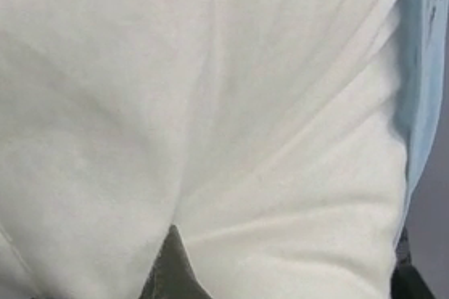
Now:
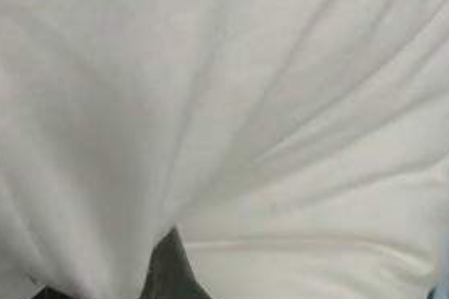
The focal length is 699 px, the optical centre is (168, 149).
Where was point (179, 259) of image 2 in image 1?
on the gripper
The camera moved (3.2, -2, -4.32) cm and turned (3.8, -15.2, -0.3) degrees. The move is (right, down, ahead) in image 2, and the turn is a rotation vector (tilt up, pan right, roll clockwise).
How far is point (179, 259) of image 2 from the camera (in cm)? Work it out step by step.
In image 1: it moves with the camera, so can't triangulate
Depth ≈ 11.6 cm
